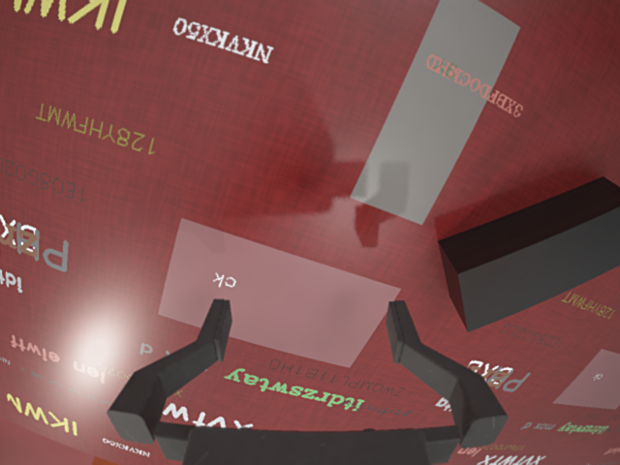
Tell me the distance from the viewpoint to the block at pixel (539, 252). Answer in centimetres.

16.7 centimetres.

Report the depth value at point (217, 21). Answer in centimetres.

Maybe 14.4 centimetres.

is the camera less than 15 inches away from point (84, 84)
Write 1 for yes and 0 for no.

1

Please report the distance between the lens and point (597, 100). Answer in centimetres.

The depth is 16.3 centimetres.

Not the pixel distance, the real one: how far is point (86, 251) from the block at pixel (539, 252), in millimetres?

Estimated: 226 millimetres.

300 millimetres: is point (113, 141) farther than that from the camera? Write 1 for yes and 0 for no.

0

